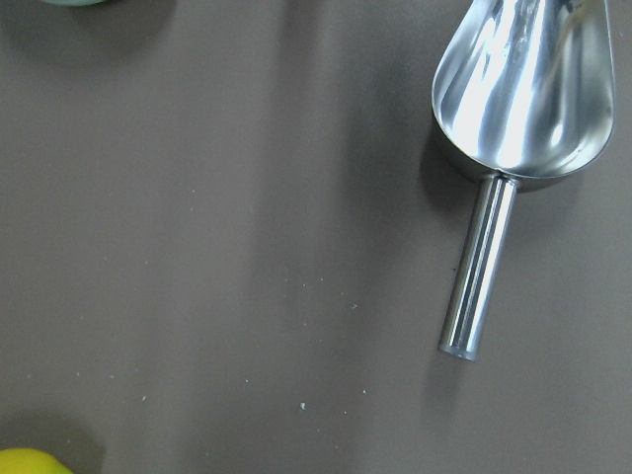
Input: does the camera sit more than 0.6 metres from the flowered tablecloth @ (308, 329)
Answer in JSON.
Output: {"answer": null}
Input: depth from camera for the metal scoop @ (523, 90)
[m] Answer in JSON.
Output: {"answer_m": 0.268}
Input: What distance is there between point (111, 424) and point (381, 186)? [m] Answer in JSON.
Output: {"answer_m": 0.223}
